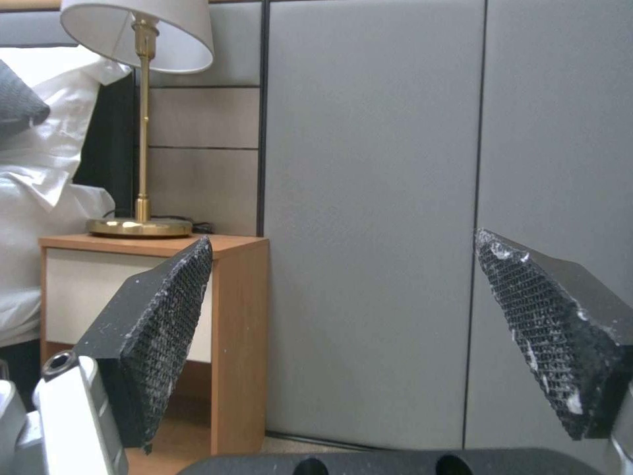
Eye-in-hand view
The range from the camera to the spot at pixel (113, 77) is 79.4cm.
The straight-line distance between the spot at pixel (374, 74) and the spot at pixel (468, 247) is 41.5cm.
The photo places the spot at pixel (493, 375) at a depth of 83.4cm.
